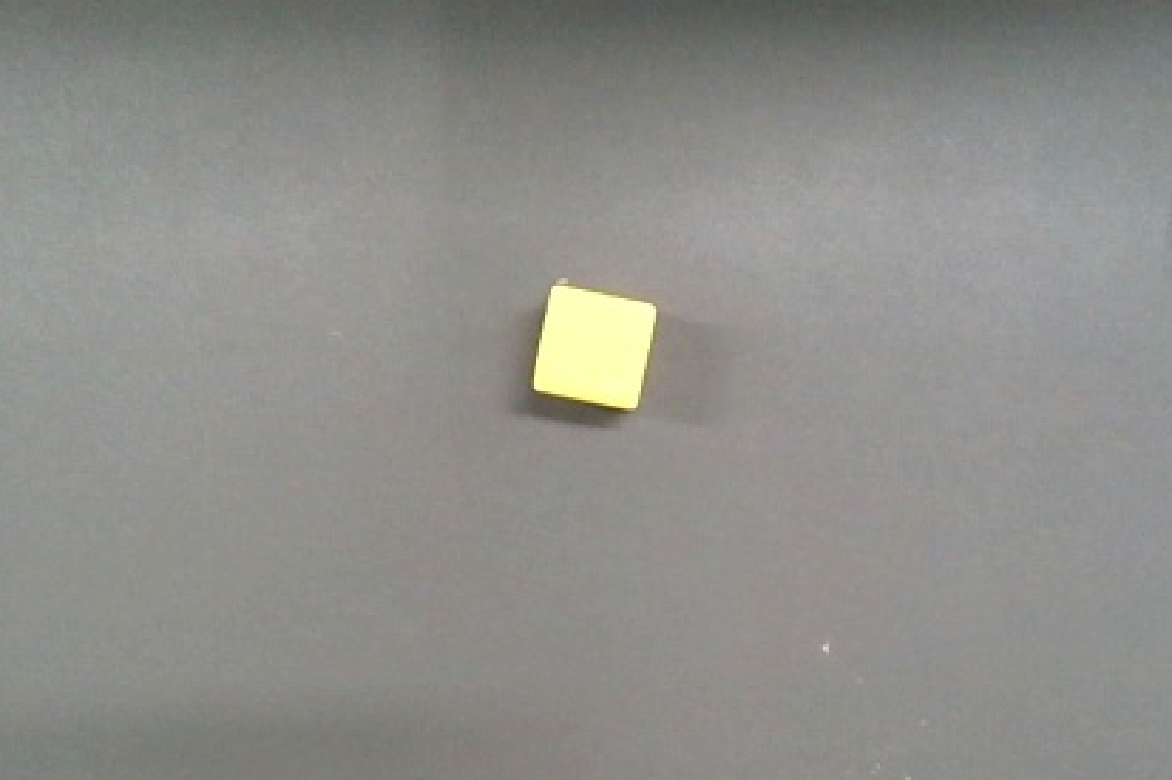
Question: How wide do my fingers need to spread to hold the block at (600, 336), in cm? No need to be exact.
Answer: 5cm

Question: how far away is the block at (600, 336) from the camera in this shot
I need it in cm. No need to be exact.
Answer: 51cm

